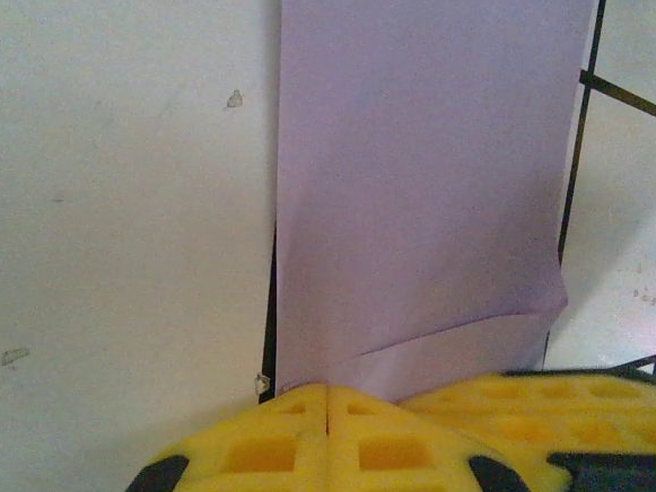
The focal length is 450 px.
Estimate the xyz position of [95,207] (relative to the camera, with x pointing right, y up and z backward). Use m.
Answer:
(-0.034, 0.006, -0.064)

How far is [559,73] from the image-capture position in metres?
0.126

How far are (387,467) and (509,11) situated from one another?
4.19 inches

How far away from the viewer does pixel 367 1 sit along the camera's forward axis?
8.6 cm

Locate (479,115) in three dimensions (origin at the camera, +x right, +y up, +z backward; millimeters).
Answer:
(37, 32, -109)

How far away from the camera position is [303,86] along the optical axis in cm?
8.1

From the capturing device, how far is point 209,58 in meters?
0.070

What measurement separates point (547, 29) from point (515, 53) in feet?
0.049

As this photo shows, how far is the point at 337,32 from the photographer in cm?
8.3

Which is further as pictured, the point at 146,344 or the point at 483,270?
the point at 483,270

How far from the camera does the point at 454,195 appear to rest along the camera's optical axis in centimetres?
10.9

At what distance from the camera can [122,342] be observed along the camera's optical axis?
7.0 cm

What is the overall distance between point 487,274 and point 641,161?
0.092 meters

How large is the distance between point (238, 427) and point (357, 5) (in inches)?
3.11

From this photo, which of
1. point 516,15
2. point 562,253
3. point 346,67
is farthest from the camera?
point 562,253

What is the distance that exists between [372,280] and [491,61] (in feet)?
0.202

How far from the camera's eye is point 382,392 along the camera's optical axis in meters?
0.105

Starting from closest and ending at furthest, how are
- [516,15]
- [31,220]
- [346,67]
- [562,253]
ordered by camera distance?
[31,220]
[346,67]
[516,15]
[562,253]

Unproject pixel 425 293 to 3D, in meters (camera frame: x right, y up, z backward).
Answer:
(0.023, -0.012, -0.108)

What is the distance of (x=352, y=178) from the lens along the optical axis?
90 millimetres

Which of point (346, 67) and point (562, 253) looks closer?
point (346, 67)

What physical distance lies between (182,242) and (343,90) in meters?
0.042
